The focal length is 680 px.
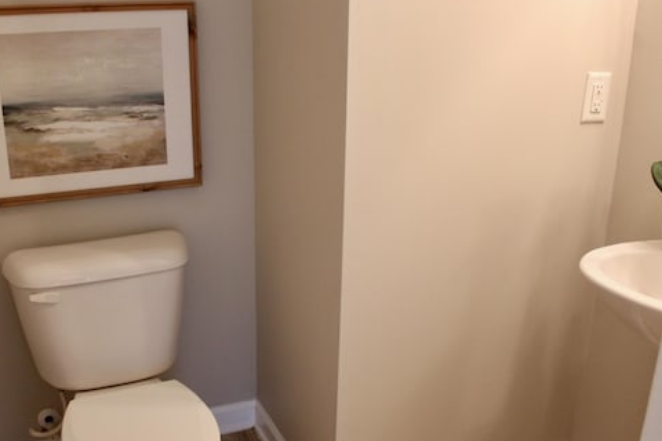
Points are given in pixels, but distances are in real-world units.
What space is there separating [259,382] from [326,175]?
3.26 feet

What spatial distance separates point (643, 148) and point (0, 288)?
185 centimetres

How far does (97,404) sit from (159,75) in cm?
94

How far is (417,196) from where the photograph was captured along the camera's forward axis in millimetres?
1688

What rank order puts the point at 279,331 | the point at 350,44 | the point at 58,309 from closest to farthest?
1. the point at 350,44
2. the point at 58,309
3. the point at 279,331

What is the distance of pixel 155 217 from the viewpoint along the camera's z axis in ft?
6.80

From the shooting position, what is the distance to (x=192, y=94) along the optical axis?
200cm

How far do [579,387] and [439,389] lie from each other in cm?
55

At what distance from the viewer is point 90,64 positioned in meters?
1.86

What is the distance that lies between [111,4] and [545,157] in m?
1.25

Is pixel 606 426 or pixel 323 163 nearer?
pixel 323 163

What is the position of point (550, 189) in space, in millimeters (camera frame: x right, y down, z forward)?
(592, -83, 1864)

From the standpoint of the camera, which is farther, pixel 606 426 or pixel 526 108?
pixel 606 426

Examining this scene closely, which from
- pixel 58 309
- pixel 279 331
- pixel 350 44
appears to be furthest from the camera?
pixel 279 331

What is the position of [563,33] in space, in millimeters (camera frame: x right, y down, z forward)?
(583, -470, 1747)

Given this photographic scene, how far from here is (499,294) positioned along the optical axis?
1.88 m

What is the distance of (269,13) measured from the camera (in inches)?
75.5

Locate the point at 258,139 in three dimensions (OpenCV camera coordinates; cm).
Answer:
(-23, -25, 210)

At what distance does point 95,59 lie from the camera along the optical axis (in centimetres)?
186

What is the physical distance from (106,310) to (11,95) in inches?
25.1

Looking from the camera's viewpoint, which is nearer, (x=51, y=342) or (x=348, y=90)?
(x=348, y=90)

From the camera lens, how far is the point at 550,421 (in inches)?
84.0

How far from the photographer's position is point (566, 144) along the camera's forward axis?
1850mm
